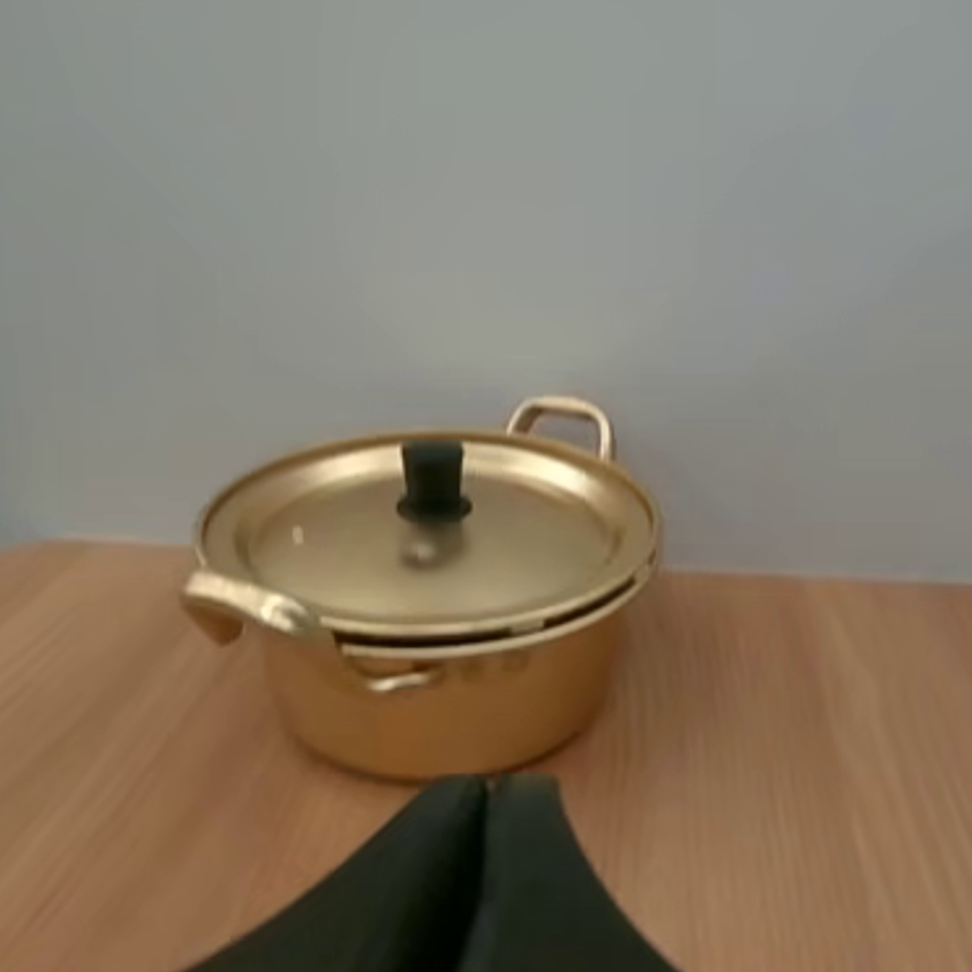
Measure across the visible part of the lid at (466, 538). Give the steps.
Real size ≈ 16.0 cm
Edge pixels: (199, 538), (657, 538)
Apparent size = 657 - 199 = 458 px
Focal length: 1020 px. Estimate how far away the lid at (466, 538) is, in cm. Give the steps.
Depth = focal length · real size / apparent size = 1020 · 16.0 / 458 = 35.6 cm
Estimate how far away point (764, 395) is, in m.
0.465
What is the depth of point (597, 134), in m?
0.416
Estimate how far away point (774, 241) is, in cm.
43.1
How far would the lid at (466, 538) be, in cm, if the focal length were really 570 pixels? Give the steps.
Depth = focal length · real size / apparent size = 570 · 16.0 / 458 = 19.9 cm
